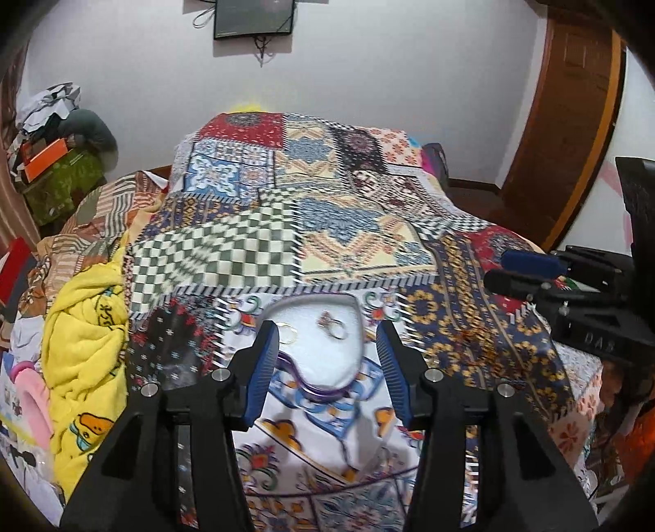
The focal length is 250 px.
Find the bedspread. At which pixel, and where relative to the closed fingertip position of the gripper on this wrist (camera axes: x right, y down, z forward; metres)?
[229, 254], offset (-0.109, -0.045, 0.135)

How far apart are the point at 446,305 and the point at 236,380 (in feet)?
0.92

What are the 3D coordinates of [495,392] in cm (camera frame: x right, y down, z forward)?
(5.6, 4.3, 6.2)

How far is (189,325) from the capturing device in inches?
8.79

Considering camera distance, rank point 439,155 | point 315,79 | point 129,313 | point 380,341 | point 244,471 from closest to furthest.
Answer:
point 380,341, point 244,471, point 129,313, point 315,79, point 439,155

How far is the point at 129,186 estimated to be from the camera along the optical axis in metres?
0.68

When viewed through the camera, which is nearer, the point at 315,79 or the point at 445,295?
the point at 445,295

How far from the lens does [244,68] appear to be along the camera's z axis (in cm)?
97.6

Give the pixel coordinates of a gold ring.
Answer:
(289, 332)

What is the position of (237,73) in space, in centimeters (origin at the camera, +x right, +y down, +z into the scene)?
(-48.3, -100.9, 98.4)

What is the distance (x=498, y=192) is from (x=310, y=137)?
2047 millimetres

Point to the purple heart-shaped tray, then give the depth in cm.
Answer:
(328, 389), 17.8 cm

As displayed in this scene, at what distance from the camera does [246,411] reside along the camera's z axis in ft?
0.21

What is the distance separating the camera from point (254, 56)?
0.94 meters

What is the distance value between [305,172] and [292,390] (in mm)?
506

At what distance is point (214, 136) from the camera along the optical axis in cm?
53.3

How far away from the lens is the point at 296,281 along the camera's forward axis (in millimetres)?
280

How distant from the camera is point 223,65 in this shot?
3.033 feet

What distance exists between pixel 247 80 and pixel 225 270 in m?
1.29

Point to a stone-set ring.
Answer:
(334, 330)

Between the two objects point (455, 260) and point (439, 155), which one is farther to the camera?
point (439, 155)
